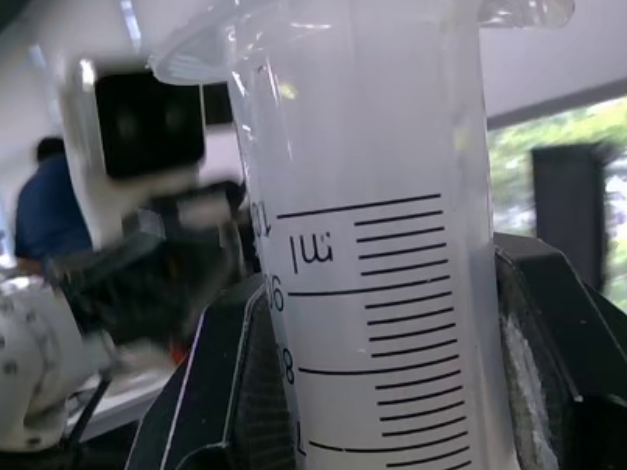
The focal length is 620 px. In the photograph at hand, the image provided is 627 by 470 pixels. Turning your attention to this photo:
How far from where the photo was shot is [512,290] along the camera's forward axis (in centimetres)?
8.0

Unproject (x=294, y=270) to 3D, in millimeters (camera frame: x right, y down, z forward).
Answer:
(-2, 5, 82)

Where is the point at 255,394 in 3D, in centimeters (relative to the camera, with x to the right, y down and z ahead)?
(-0.7, 1.9, 7.3)

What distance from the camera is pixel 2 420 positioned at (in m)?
0.249

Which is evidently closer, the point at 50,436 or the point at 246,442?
the point at 246,442

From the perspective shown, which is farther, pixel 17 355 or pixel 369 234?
pixel 17 355

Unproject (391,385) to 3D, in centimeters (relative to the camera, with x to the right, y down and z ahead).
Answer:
(1.0, 1.9, 7.8)

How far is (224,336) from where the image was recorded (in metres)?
0.078

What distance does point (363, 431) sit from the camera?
80 millimetres

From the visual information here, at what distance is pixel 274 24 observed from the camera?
7.9 centimetres

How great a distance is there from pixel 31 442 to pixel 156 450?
23.6 centimetres

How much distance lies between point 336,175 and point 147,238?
0.127 metres

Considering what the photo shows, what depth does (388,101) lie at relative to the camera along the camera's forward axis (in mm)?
77

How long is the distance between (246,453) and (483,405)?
3.4 centimetres

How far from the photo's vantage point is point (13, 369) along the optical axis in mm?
244

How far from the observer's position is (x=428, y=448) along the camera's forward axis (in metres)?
0.079

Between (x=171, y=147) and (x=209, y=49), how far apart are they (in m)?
0.136

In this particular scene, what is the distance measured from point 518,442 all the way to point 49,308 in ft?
0.677

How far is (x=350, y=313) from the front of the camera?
79mm

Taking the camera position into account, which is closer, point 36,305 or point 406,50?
point 406,50
